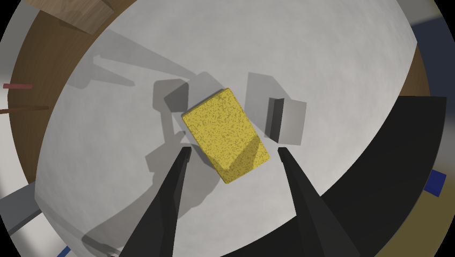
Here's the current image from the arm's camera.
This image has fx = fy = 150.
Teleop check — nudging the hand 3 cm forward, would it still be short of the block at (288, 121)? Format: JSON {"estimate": true}
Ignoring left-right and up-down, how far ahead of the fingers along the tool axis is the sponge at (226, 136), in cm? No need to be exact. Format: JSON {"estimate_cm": 4}
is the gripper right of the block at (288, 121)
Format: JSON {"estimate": false}
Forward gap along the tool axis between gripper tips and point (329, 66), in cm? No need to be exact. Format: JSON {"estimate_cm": 12}
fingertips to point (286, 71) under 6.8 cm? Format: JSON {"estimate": false}
